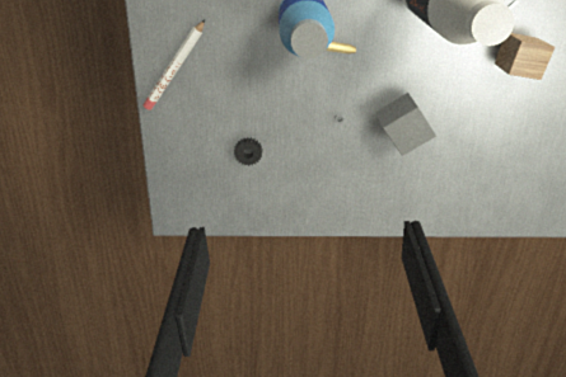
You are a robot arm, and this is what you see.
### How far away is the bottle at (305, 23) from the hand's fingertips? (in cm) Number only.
24.9

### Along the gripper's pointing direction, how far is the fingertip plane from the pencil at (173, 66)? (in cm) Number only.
34.0

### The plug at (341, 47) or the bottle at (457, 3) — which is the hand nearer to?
bottle

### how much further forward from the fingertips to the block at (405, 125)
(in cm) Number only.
31.5

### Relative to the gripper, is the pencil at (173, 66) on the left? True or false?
True.

